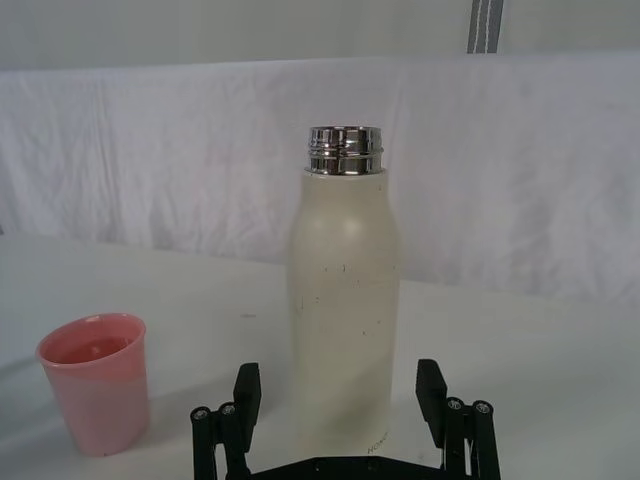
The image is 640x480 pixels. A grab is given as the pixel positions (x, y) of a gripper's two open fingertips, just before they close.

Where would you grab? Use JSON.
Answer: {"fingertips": [[24, 395], [164, 352]]}

